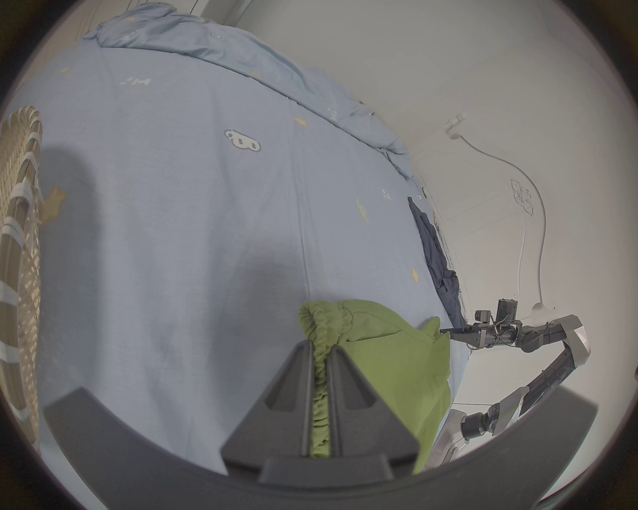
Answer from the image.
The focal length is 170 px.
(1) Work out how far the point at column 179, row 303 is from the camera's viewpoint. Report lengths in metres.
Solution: 0.100
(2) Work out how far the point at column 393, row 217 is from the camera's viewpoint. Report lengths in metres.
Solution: 0.434
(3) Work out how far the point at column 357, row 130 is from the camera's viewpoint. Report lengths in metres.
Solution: 0.496
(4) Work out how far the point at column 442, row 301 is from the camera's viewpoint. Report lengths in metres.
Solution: 0.497
